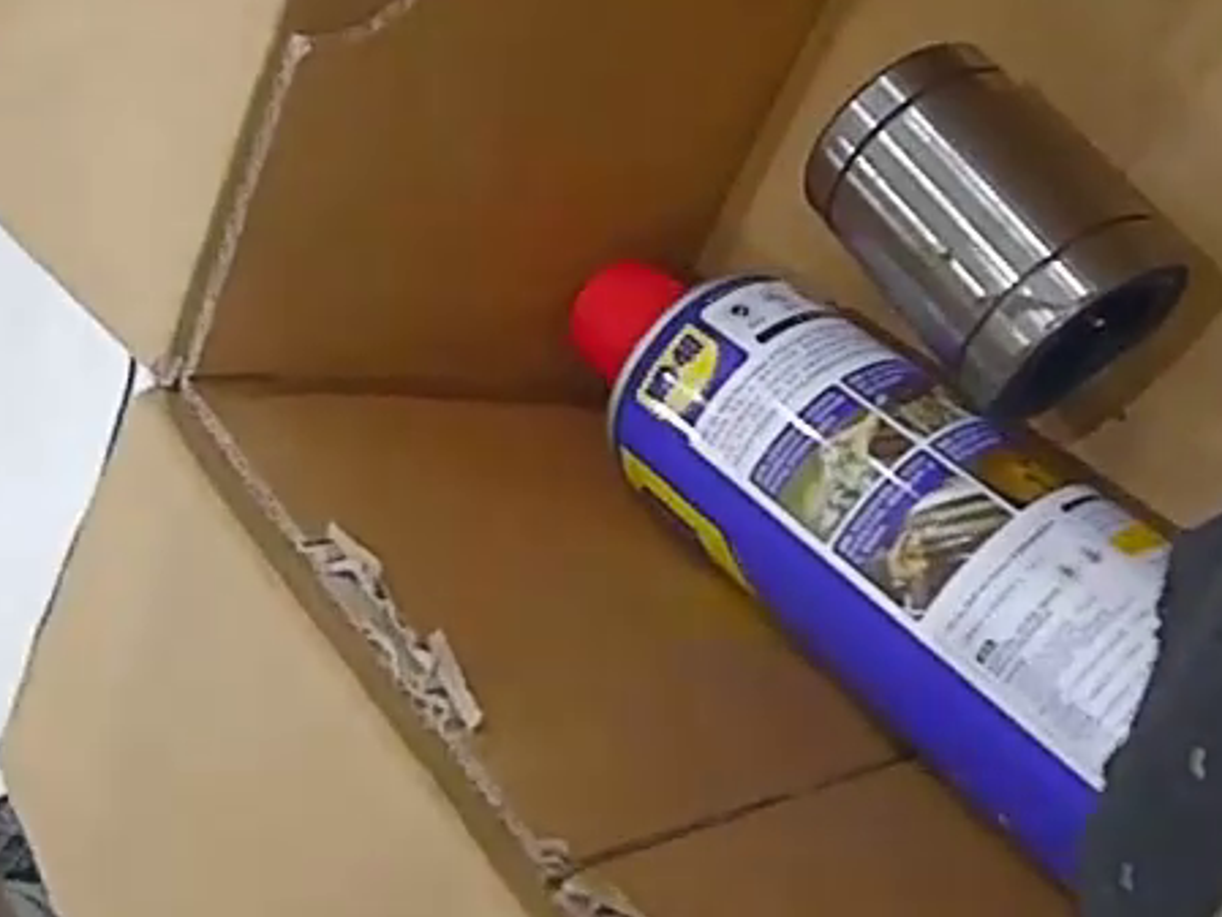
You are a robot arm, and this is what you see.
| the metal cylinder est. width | 52 millimeters |
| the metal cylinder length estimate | 82 millimeters |
